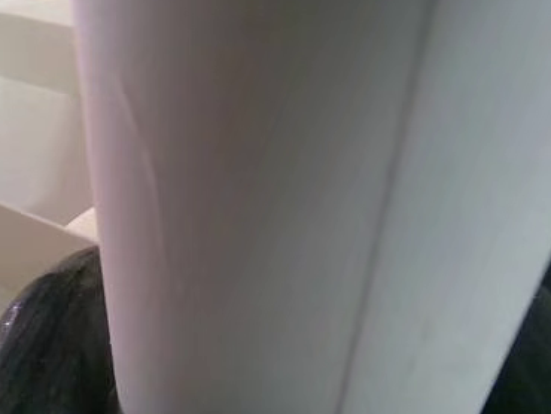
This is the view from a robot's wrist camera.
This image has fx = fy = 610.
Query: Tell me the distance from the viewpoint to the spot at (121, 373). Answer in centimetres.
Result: 5.9 centimetres
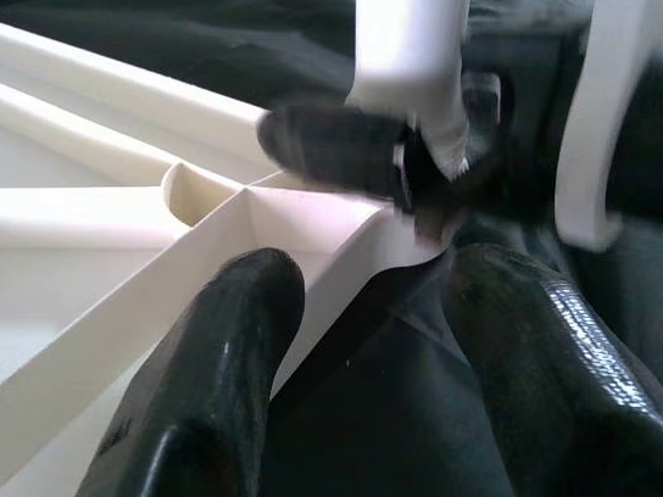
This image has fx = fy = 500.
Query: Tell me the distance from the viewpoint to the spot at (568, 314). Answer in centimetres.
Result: 6.8 centimetres
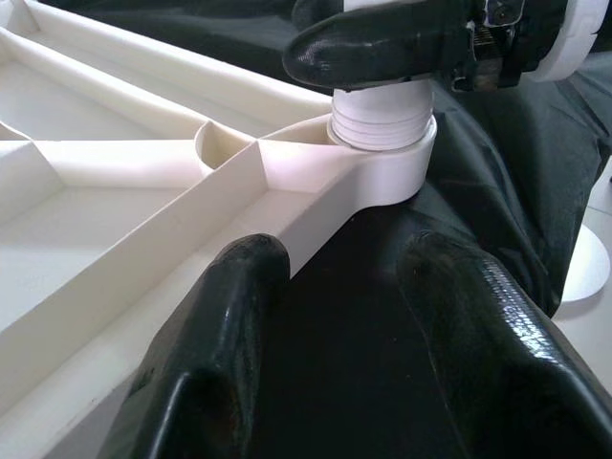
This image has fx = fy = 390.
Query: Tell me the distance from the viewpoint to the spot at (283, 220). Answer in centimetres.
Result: 14.7 centimetres
